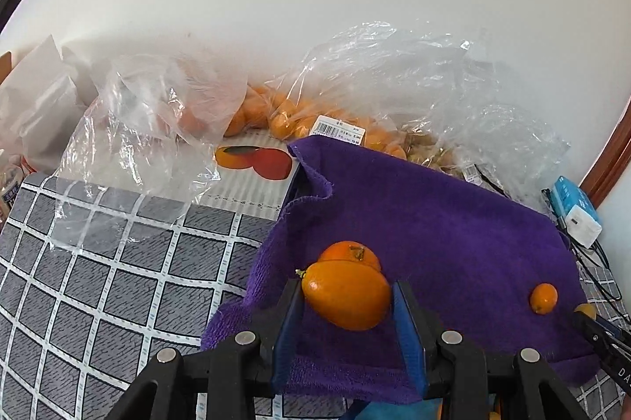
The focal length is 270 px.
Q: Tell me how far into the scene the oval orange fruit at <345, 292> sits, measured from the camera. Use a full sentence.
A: The z-distance from the camera to the oval orange fruit at <345, 292> is 10.5cm.
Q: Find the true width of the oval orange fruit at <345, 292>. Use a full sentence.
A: The physical width of the oval orange fruit at <345, 292> comes out to 3.9cm.
